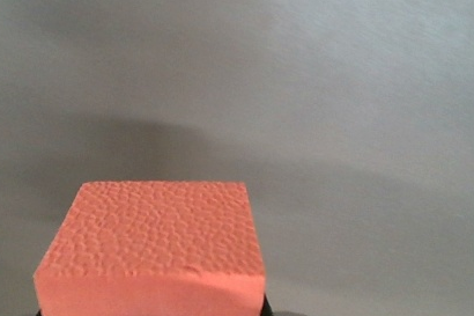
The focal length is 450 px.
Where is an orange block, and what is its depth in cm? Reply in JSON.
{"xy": [150, 273], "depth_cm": 11.7}
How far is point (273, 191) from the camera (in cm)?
25.0
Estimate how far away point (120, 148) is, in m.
0.252
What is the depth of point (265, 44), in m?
0.228
